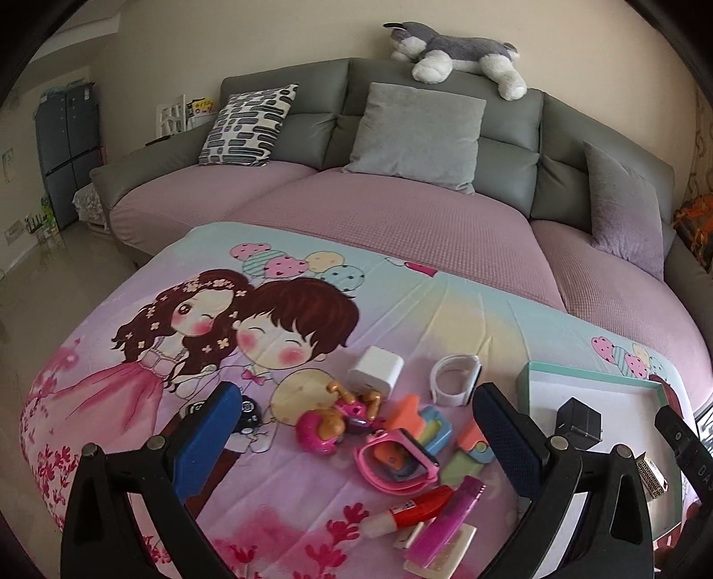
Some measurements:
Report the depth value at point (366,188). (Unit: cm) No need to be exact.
Along the camera's viewing axis, point (366,188) is 67 cm out.

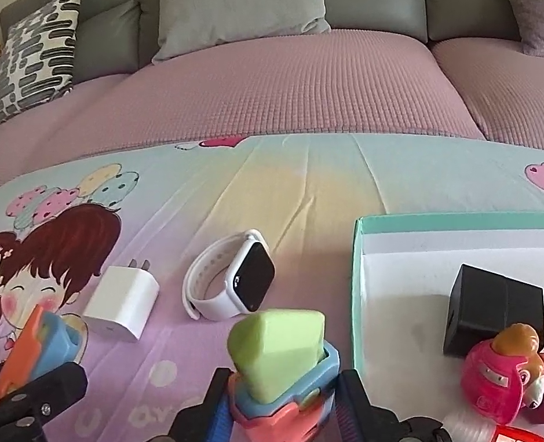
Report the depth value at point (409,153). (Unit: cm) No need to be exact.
Along the camera's viewing axis, point (409,153) is 30 cm out.

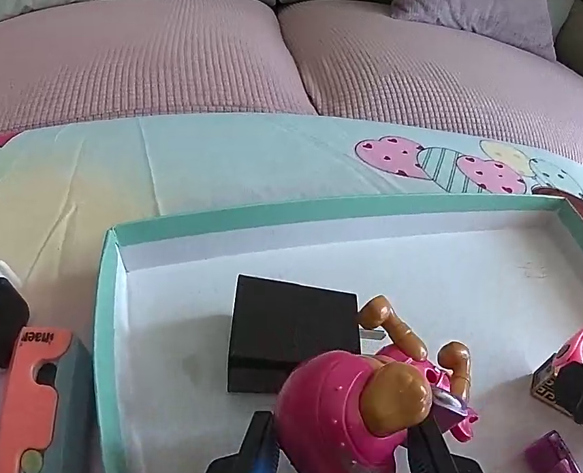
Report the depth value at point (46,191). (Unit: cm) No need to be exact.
Along the camera's viewing axis, point (46,191) is 24 cm out.

